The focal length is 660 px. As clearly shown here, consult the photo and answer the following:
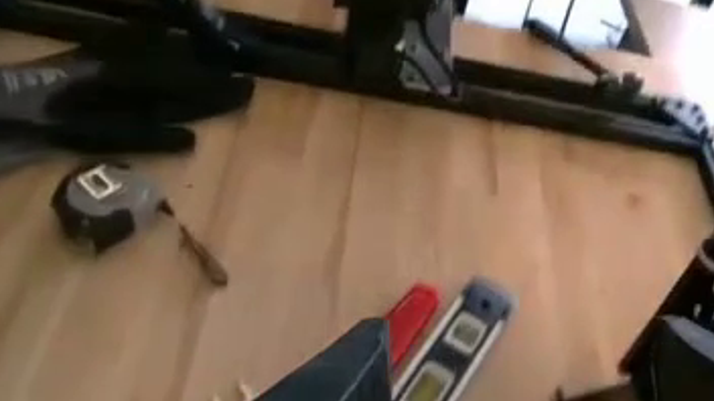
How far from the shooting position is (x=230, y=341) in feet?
1.512

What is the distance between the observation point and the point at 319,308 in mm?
487

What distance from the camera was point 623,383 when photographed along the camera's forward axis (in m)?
0.449

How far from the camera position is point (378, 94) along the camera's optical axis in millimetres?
666

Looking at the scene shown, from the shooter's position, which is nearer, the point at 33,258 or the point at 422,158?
the point at 33,258

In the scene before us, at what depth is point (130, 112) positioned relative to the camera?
0.575 metres

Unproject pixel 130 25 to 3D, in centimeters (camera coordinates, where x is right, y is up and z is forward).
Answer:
(-20.2, 15.9, 65.0)

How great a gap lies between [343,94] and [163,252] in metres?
0.249

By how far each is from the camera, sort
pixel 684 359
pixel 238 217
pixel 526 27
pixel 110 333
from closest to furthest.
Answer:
pixel 684 359, pixel 110 333, pixel 238 217, pixel 526 27

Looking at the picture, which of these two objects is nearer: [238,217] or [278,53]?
[238,217]

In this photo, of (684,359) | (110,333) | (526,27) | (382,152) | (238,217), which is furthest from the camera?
(526,27)

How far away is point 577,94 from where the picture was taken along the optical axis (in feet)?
2.285

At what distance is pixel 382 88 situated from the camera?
0.662m

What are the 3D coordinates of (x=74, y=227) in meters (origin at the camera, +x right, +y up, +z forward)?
(-0.192, -0.020, 0.491)

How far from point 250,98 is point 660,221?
1.330 ft

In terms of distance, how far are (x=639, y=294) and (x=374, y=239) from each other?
23.2cm

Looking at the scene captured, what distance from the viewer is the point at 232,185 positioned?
0.562 meters

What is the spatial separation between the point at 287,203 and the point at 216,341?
138 millimetres

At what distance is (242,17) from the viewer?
2.271 ft

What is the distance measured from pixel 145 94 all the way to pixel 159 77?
0.018 meters

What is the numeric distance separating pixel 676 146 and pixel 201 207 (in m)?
0.486

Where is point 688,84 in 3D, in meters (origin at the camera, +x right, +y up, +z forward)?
(0.408, 0.145, 0.761)

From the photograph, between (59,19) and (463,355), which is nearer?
(463,355)
